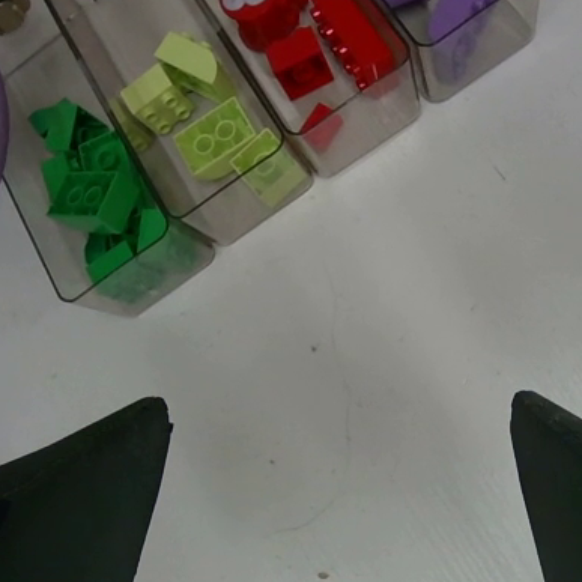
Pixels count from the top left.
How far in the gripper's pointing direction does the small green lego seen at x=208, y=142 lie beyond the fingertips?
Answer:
24.6 cm
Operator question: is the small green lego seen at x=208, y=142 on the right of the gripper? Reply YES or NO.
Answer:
NO
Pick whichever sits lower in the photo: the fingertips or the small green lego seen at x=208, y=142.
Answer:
the fingertips
